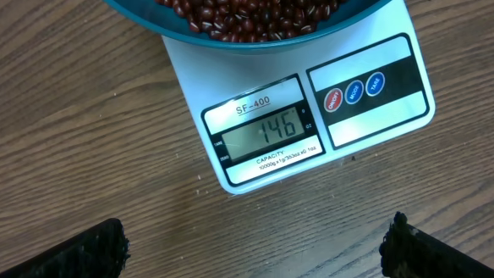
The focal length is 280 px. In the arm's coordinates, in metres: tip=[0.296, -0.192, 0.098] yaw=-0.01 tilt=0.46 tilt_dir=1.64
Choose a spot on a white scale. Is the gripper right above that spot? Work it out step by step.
White scale: pixel (298, 106)
Where the gripper would land: (264, 188)
Gap right in the image: about 0.021 m
Gap up in the image: about 0.054 m
Image right, in the arm's axes = (cos(yaw), sin(yaw)) = (cos(-0.01), sin(-0.01)) = (1.000, -0.010)
Image up, in the arm's axes = (-sin(yaw), cos(yaw)) = (0.010, 1.000)
Move = gap right * image right + gap up * image up = 0.021 * (1.000, -0.010) + 0.054 * (0.010, 1.000) = (0.022, 0.054) m
New position = tip + move = (0.296, -0.192) + (0.022, 0.054) = (0.318, -0.138) m
Length of the move = sqrt(0.022^2 + 0.054^2) = 0.058 m
Lined up (within 0.02 m)? 0.058 >= 0.02, so no
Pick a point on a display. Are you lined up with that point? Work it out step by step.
Display: pixel (279, 127)
Where the gripper would land: (264, 188)
Gap right in the image: about 0.010 m
Gap up in the image: about 0.041 m
Image right, in the arm's axes = (cos(yaw), sin(yaw)) = (cos(-0.01), sin(-0.01)) = (1.000, -0.010)
Image up, in the arm's axes = (-sin(yaw), cos(yaw)) = (0.010, 1.000)
Move = gap right * image right + gap up * image up = 0.010 * (1.000, -0.010) + 0.041 * (0.010, 1.000) = (0.010, 0.041) m
New position = tip + move = (0.296, -0.192) + (0.010, 0.041) = (0.306, -0.151) m
Length of the move = sqrt(0.010^2 + 0.041^2) = 0.042 m
Lined up (within 0.02 m)? 0.042 >= 0.02, so no
